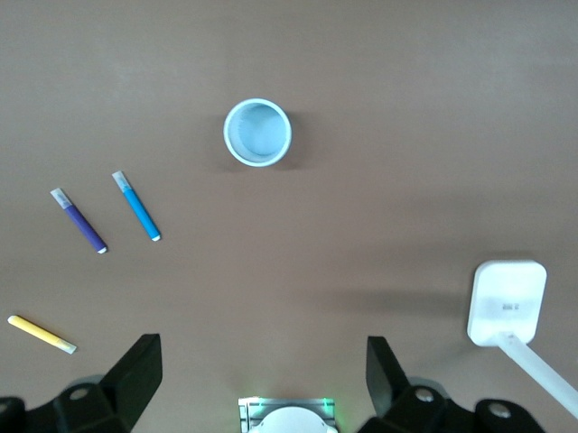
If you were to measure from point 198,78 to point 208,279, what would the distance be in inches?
13.55

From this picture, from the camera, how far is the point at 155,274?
2.102 feet

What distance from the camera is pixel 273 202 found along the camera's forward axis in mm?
598

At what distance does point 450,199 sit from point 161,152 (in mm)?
492

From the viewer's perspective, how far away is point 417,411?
0.098 meters

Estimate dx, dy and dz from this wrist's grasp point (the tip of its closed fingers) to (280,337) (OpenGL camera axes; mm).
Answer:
(-10, -171, -508)

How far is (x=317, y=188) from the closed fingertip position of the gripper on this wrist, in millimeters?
444

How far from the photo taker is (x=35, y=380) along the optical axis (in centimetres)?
71.2

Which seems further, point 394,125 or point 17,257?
point 17,257

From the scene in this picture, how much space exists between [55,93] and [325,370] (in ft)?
2.252

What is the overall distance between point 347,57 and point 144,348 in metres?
0.517

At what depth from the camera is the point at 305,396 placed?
710mm

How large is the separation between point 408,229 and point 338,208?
0.129m

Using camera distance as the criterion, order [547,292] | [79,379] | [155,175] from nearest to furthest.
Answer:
[155,175], [547,292], [79,379]

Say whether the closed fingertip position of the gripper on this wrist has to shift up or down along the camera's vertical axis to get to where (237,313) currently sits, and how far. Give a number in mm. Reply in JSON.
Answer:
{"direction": "down", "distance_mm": 121}

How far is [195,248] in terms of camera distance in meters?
0.625

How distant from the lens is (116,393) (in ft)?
0.369

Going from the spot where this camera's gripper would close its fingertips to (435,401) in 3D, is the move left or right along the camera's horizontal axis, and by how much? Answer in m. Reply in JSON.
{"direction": "right", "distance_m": 0.053}

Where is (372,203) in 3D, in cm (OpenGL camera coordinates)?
(13.8, 2.5, -59.5)

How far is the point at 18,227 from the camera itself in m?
0.620

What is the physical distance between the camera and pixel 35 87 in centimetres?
55.4

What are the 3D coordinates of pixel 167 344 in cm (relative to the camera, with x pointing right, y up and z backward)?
(-24.2, -24.8, -68.2)

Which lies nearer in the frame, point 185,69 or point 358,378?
point 185,69

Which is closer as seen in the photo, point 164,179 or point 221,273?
point 164,179

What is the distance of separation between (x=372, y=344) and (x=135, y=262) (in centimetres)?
58.5

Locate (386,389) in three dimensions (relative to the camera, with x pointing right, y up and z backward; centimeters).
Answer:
(3.3, -5.9, -11.8)

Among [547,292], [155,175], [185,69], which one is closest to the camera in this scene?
[185,69]
